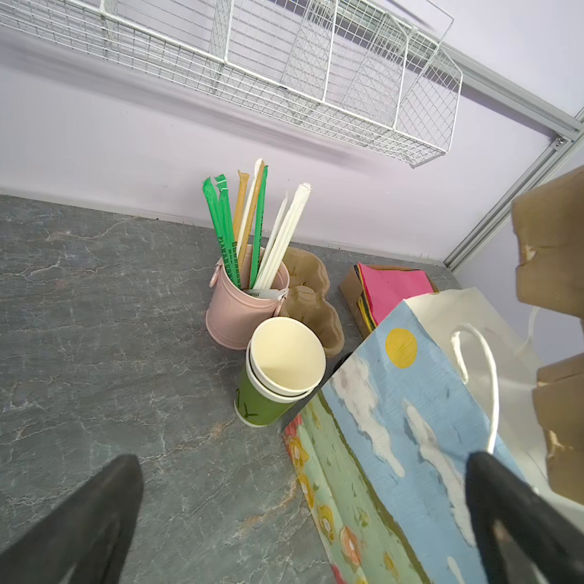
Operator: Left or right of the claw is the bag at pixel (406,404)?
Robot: right
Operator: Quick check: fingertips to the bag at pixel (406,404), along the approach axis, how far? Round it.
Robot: approx. 0.13 metres
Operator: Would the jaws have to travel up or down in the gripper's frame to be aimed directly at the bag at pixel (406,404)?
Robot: down
